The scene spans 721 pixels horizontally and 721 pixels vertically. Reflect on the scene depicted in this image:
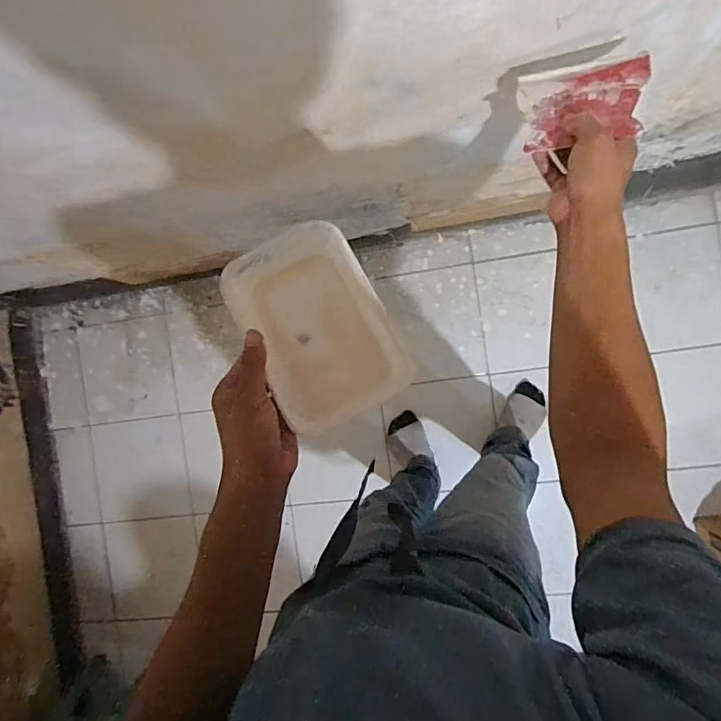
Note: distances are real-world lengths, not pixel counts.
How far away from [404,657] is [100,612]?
52.09 inches

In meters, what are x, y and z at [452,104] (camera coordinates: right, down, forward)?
(0.116, -0.323, 0.651)

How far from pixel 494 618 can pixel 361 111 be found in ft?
1.924

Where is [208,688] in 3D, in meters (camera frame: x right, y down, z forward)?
(-0.116, 0.252, 0.396)

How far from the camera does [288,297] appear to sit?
478 millimetres

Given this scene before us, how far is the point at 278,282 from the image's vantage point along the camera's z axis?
0.475 m

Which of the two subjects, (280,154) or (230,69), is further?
(280,154)

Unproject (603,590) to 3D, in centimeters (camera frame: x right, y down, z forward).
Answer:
(14.4, 13.6, 30.6)

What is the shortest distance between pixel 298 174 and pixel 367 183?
0.151m

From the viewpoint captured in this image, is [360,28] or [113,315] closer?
[360,28]

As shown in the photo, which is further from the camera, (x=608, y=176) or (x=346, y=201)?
(x=346, y=201)

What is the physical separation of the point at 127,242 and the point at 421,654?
91.0 cm

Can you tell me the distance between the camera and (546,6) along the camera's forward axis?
19.16 inches

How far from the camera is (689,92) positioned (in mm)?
717

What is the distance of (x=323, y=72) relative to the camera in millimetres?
546

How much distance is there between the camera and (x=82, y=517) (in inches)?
56.69

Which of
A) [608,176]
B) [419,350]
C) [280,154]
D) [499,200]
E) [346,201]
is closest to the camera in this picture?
[608,176]

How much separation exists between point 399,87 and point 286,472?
458 mm

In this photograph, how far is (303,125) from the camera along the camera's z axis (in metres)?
0.648

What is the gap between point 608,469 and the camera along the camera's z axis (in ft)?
1.375

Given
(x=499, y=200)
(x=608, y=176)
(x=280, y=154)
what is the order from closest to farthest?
(x=608, y=176) < (x=280, y=154) < (x=499, y=200)

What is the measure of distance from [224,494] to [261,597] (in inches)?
3.79

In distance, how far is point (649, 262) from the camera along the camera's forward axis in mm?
1271
